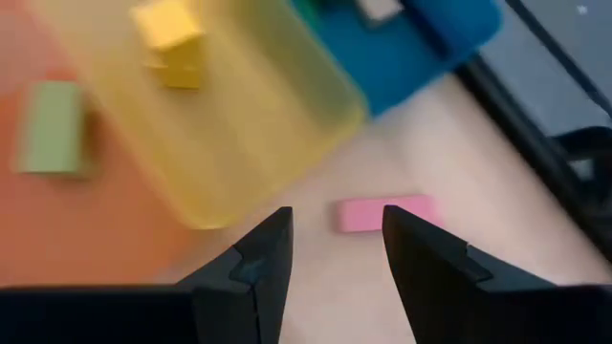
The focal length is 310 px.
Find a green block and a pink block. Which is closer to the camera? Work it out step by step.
Green block: at (53, 127), depth: about 19.4 cm
Pink block: at (361, 215), depth: about 23.4 cm
Compare the depths: 19.4 < 23.4
Answer: green block
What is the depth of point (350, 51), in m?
0.27
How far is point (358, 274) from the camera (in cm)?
23.8
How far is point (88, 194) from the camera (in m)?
0.22
